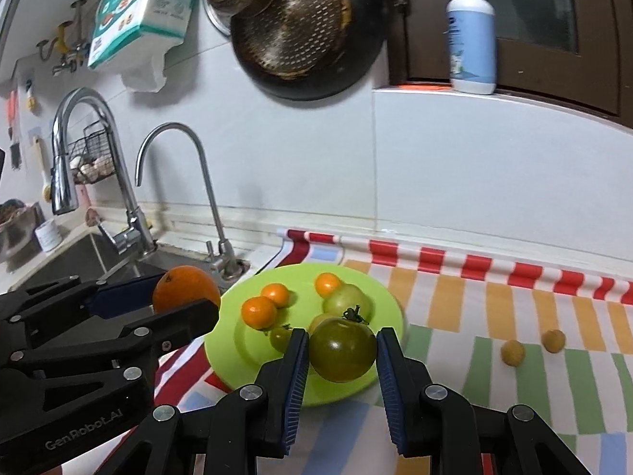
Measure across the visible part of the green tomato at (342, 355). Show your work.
Physical size ≈ 2.7 cm
Edges: (342, 317), (342, 383)
Size in the image = 383 − 317 = 66 px
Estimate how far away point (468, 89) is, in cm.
29.8
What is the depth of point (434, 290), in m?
0.38
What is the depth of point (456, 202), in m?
0.37
